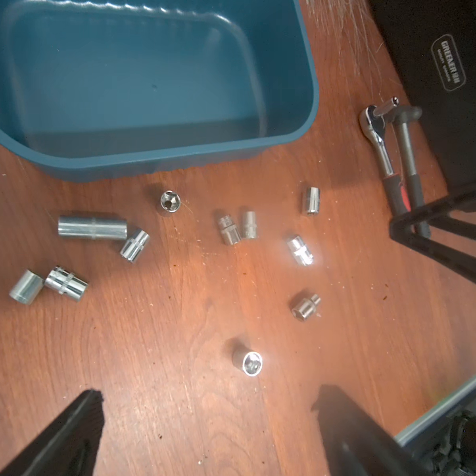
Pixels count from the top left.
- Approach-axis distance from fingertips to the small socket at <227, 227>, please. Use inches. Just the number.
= 6.4
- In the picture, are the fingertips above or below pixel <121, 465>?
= above
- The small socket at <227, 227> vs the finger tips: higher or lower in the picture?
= higher
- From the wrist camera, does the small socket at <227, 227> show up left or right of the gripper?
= right
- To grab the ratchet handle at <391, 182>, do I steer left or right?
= right
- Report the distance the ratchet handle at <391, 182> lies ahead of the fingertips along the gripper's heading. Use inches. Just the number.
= 10.4
